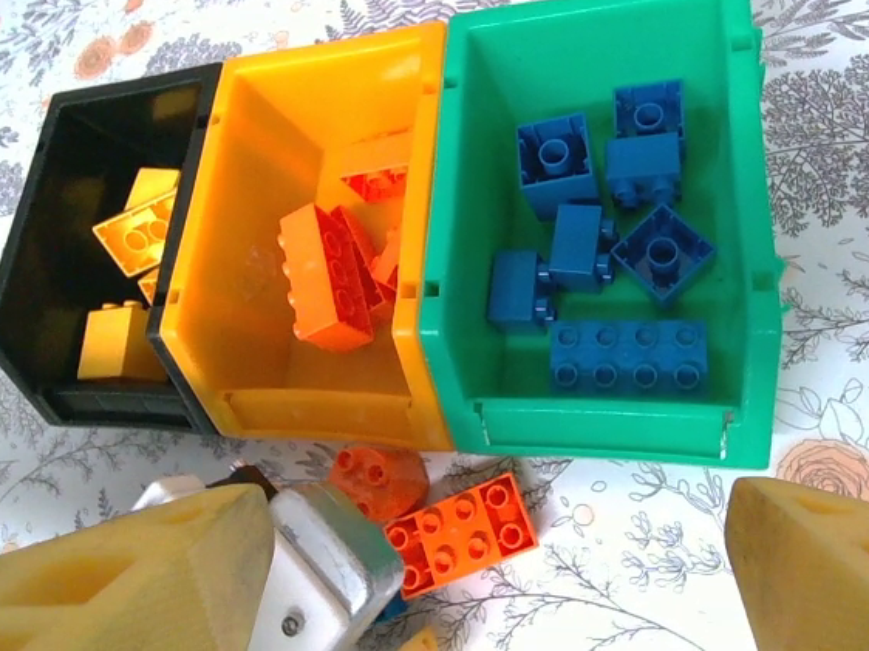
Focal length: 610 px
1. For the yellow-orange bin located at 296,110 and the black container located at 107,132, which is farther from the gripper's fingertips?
the black container
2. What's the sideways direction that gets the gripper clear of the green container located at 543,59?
left
